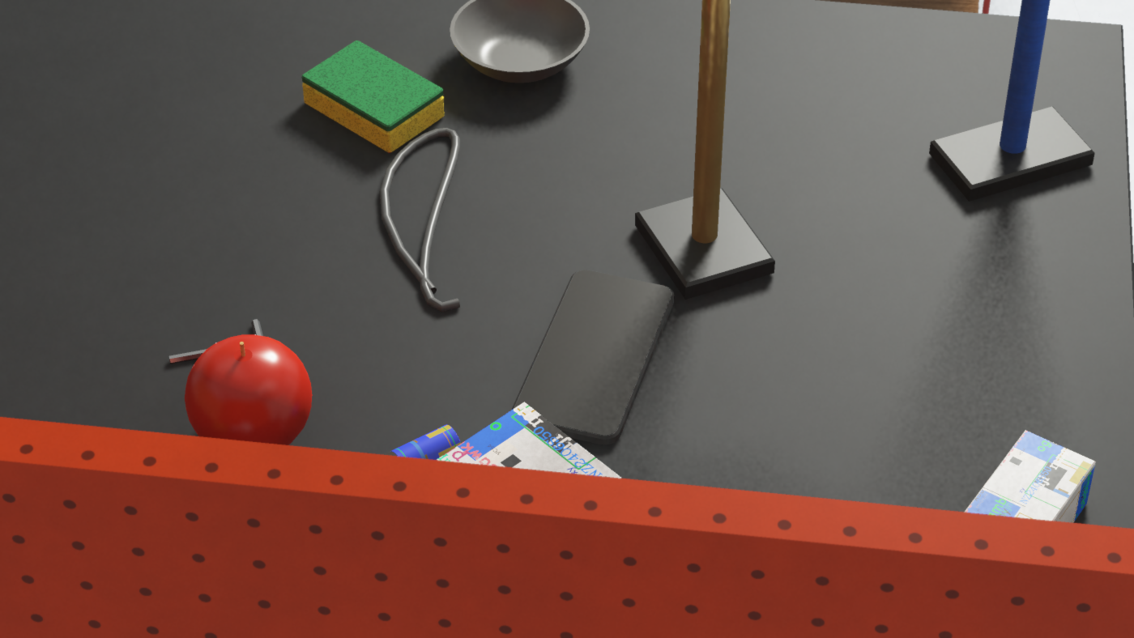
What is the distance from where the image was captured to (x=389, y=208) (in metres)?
1.699

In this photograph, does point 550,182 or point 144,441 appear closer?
point 144,441

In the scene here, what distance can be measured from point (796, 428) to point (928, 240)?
204 mm

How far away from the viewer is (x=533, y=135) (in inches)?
69.43

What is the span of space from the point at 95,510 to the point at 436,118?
94.2cm

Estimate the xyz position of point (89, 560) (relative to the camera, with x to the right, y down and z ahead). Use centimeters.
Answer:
(-16.9, 8.5, 87.5)

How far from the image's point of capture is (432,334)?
1.616m

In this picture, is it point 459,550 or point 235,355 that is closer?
point 459,550

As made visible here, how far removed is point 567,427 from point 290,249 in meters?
0.256

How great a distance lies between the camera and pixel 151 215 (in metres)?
1.701

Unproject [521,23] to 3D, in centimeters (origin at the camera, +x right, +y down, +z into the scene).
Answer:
(-3.4, -22.0, 184.4)

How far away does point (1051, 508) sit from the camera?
1454 mm

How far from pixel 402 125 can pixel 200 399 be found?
32.6 centimetres

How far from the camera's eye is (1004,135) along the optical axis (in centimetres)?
172.0

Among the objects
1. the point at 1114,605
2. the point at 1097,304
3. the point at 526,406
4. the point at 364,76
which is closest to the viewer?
the point at 1114,605

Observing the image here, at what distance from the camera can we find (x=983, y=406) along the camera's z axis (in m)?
1.568

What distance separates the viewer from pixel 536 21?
1843 mm
